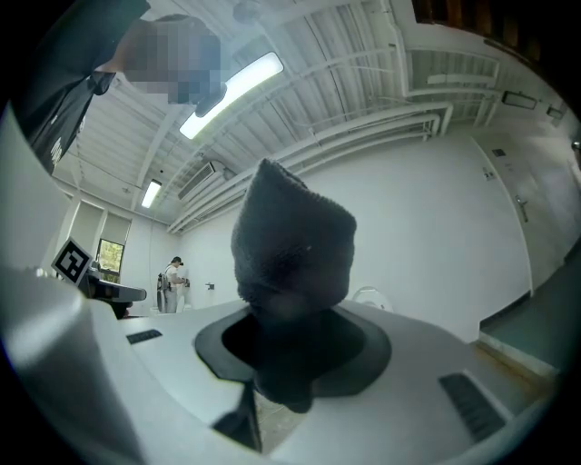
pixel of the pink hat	No pink hat in view.
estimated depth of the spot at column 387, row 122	1082 mm.
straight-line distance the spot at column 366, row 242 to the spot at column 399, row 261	357 mm.
